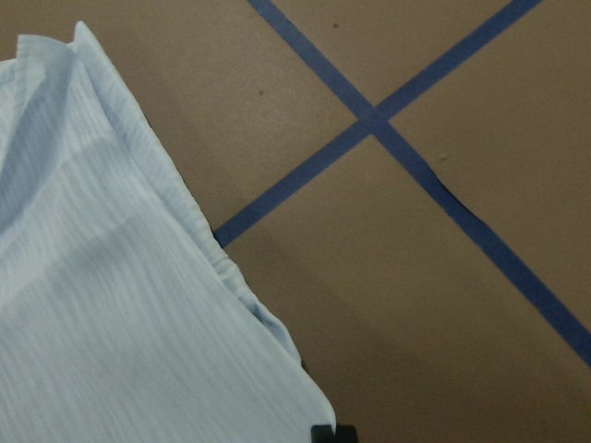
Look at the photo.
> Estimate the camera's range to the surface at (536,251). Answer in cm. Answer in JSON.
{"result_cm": 18.5}
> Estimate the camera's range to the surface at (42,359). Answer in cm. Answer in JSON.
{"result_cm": 20.4}
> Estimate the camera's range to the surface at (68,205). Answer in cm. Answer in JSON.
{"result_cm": 21.5}
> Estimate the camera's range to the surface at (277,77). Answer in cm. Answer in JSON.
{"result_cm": 23.0}
